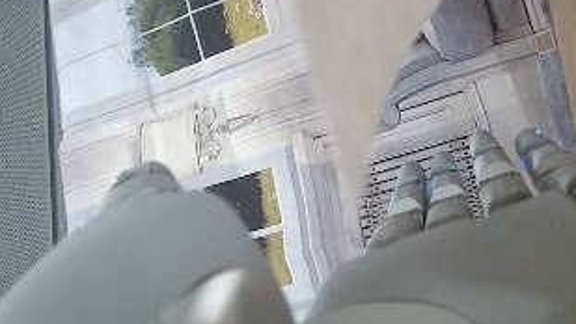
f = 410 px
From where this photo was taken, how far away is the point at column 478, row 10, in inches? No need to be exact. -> Somewhere near 21 in.
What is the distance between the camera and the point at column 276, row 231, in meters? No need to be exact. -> The point at column 276, row 231 sits about 0.66 m away.
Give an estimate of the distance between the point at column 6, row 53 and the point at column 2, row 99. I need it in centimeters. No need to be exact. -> I get 14 cm.
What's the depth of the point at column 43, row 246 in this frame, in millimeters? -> Roughly 1493 mm from the viewpoint.
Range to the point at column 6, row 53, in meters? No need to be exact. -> It's 1.46 m away.
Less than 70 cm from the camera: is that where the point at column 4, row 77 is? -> No.
